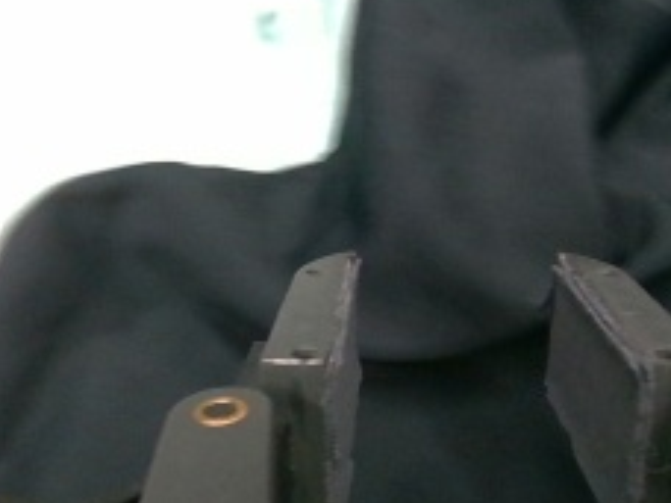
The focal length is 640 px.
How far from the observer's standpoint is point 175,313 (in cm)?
14.6

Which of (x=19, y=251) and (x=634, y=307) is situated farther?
(x=19, y=251)

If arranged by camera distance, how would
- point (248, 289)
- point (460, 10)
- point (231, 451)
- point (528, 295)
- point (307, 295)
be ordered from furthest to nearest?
1. point (460, 10)
2. point (248, 289)
3. point (528, 295)
4. point (307, 295)
5. point (231, 451)

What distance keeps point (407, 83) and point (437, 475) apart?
0.339 feet

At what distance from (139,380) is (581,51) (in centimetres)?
14.7

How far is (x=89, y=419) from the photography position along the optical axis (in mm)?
132

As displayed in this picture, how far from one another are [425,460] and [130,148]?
0.134 meters

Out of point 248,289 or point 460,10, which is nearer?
point 248,289

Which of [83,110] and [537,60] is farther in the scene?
[83,110]

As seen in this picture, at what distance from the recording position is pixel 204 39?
0.226 m

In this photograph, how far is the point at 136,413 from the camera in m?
0.131

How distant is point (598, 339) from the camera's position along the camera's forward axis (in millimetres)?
76

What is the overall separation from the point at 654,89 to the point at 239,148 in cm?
12.7

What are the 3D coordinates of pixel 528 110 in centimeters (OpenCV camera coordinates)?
(5.2, -3.8, 16.8)

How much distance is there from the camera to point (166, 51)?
0.734 feet

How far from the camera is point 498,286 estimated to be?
122 millimetres

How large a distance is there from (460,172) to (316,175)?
0.124 feet

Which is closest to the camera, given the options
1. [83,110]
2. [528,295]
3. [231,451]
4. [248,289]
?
[231,451]

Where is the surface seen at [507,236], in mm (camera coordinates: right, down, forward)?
(37, -3, 132)

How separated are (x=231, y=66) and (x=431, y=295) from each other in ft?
0.414

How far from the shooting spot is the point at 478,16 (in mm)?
183

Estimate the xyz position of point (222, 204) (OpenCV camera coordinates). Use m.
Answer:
(-0.027, -0.011, 0.159)

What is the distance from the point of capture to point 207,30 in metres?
0.229
